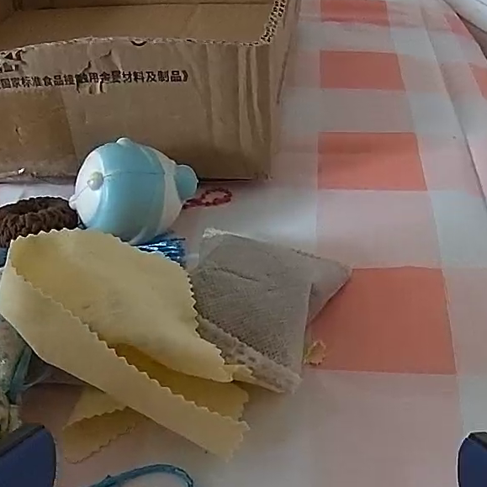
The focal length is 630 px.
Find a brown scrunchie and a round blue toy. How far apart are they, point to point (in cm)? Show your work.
Brown scrunchie: at (34, 214), depth ≈ 25.2 cm
Round blue toy: at (133, 192), depth ≈ 25.0 cm
Offset across the image ≈ 4.4 cm
Depth offset = 25.2 - 25.0 = 0.2 cm
Total distance = sqrt(offset across the image^2 + depth offset^2) = sqrt(4.4^2 + 0.2^2) = 4.4 cm
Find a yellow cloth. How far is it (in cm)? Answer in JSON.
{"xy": [109, 313], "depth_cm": 18.7}
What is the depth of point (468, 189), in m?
0.30
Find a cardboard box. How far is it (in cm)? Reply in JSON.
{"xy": [49, 55], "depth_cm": 25.5}
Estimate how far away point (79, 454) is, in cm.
20.2
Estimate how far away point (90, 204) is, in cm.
25.3
